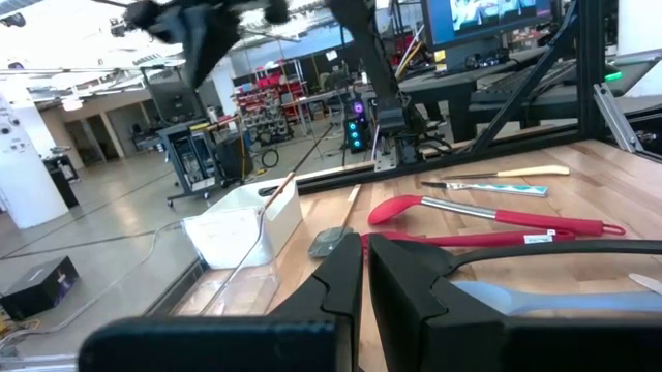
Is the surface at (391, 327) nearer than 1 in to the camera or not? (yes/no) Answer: no
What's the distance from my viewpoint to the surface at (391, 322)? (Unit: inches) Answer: I'd estimate 3.1 in.
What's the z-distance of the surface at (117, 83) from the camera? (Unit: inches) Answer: 164.5 in, roughly.
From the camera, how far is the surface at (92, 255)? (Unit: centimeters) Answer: The surface at (92, 255) sits about 253.0 cm away.
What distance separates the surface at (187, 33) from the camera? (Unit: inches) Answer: It's roughly 12.8 in from the lens.
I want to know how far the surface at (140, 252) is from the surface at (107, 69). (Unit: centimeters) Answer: The distance is about 286.1 cm.
